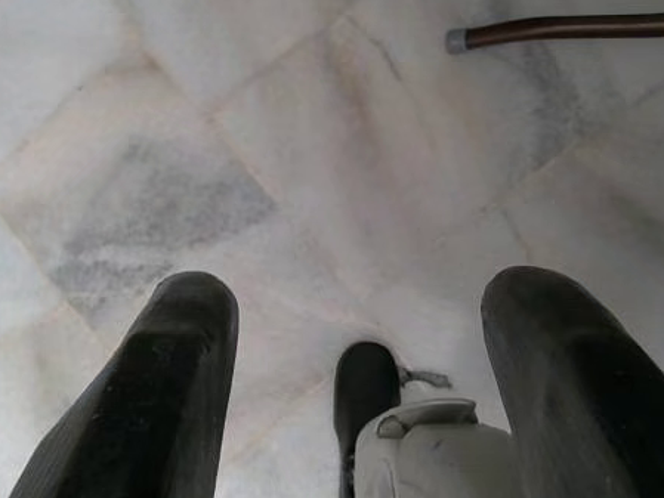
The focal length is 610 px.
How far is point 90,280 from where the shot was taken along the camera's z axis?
66.8cm

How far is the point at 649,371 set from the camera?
0.235ft

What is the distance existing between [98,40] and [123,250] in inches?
9.40

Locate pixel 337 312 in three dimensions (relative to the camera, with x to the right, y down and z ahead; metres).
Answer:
(0.005, 0.069, 0.665)

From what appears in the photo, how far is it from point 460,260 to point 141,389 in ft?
2.061

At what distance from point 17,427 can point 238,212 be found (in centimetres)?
34.1

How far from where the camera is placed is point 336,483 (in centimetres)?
64.9

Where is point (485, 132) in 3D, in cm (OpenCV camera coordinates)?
(17.0, -13.0, 69.0)

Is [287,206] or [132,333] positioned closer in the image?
[132,333]

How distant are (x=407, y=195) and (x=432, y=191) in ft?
0.093

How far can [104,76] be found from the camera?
0.687m

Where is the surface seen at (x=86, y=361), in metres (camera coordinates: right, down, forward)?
(-0.271, 0.124, 0.663)

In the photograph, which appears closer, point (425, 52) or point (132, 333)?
point (132, 333)

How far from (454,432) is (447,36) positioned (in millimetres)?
511

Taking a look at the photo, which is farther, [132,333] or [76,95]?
[76,95]

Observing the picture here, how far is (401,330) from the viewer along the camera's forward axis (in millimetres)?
664

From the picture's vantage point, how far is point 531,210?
681mm

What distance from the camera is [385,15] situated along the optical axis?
0.700m

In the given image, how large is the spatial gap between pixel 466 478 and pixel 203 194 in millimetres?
503

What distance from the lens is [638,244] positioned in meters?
0.681

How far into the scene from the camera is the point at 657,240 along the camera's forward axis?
2.238 ft
